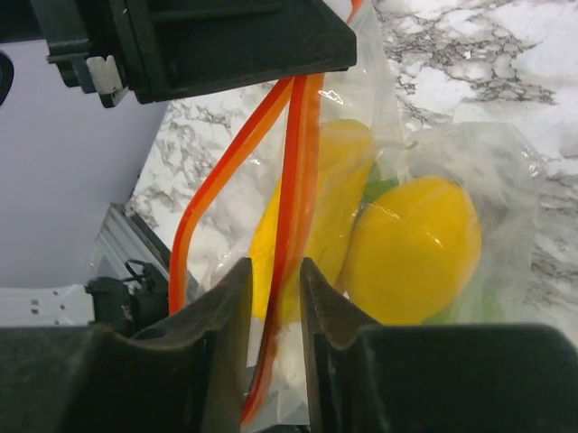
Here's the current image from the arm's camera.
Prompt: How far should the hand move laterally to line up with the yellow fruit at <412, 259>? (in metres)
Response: Right by 0.075 m

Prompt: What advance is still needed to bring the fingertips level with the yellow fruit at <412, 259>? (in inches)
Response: 1.2 in

